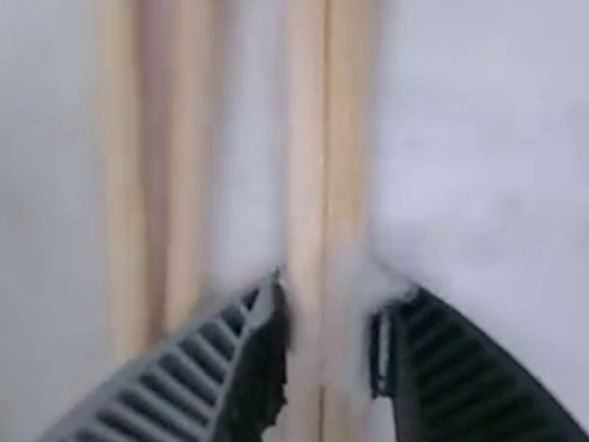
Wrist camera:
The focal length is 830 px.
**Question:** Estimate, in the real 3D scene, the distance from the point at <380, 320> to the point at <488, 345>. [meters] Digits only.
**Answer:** 0.018

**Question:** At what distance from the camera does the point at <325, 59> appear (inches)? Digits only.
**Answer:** 4.6

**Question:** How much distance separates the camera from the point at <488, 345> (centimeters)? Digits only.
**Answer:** 11.5

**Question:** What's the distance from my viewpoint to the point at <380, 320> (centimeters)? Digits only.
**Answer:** 12.6

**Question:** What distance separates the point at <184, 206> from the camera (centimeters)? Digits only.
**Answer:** 12.9

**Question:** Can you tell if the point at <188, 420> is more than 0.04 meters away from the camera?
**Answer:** yes

